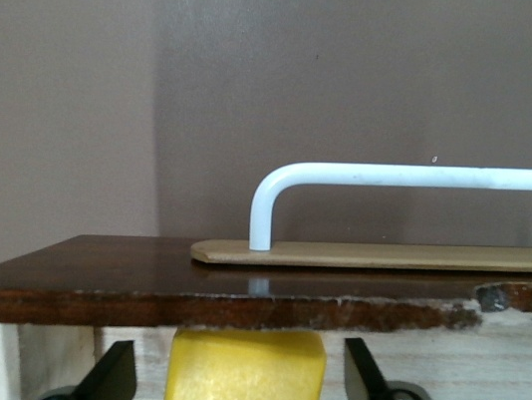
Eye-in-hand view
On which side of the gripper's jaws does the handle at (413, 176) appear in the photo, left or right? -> Right.
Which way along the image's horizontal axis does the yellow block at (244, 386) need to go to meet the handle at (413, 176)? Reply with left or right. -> Right.
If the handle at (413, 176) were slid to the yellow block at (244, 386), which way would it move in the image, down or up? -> Down.
